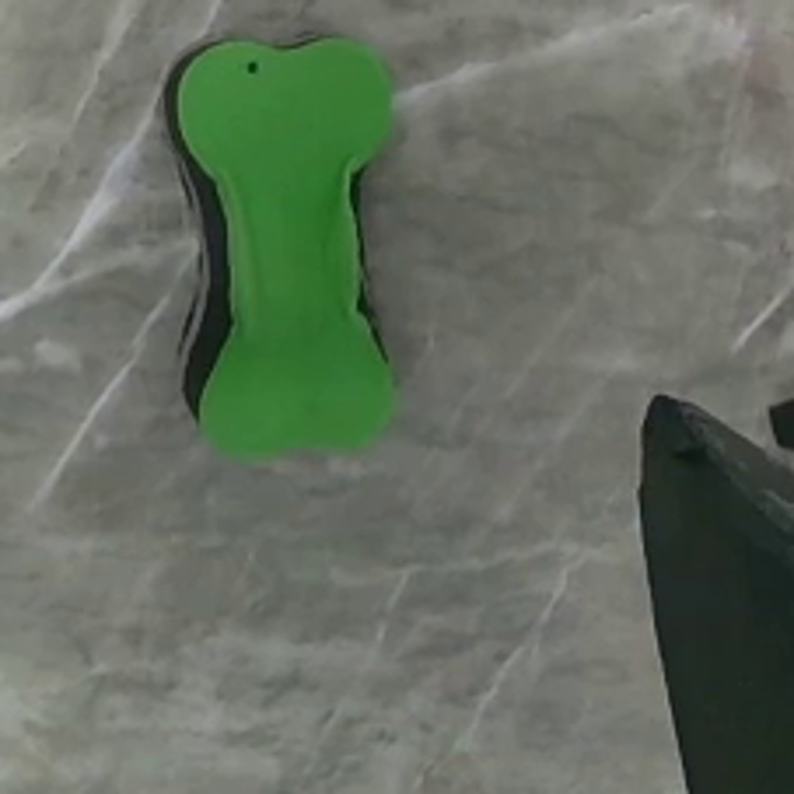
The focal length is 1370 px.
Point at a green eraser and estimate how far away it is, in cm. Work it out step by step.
Pixel: (278, 131)
Endpoints: (277, 50), (282, 448)
Size in the image = sqrt((282 - 277)**2 + (448 - 50)**2) = 398 px
Real size ~ 7.0 cm
Depth = focal length * real size / size in the image = 1370 * 7.0 / 398 = 24.1 cm
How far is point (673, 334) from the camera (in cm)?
27.7
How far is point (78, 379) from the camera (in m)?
0.256
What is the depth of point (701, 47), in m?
0.264
